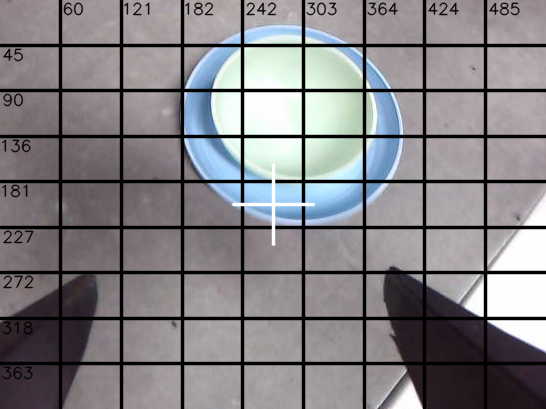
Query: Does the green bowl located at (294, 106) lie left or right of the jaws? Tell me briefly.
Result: Right, as far as I can tell.
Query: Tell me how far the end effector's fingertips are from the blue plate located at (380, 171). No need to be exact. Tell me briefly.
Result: 29 centimeters, roughly.
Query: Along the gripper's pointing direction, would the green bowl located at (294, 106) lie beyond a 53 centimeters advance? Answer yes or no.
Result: No.
